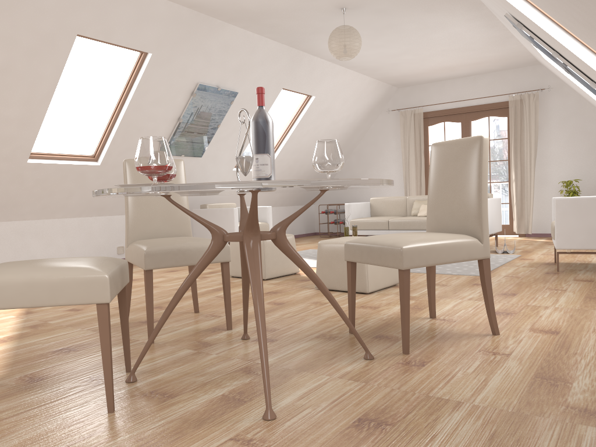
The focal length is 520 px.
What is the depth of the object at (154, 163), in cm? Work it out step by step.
Endpoints: (154, 136), (154, 184)
Physical size ~ 17.3 cm
Size in the image = 184 - 136 = 48 px
Depth = focal length * physical size / size in the image = 520 * 17.3 / 48 = 187.4 cm
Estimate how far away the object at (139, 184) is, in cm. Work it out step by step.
Endpoints: (114, 186), (174, 184)
Physical size ~ 23.5 cm
Size in the image = sqrt((174 - 114)**2 + (186 - 184)**2) = 60 px
Depth = focal length * physical size / size in the image = 520 * 23.5 / 60 = 203.7 cm
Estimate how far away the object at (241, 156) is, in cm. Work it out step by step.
Endpoints: (244, 109), (244, 176)
Physical size ~ 27.8 cm
Size in the image = 176 - 109 = 67 px
Depth = focal length * physical size / size in the image = 520 * 27.8 / 67 = 215.8 cm
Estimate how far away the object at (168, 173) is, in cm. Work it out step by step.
Endpoints: (172, 156), (157, 182)
Physical size ~ 13.9 cm
Size in the image = sqrt((172 - 157)**2 + (182 - 156)**2) = 30 px
Depth = focal length * physical size / size in the image = 520 * 13.9 / 30 = 240.9 cm
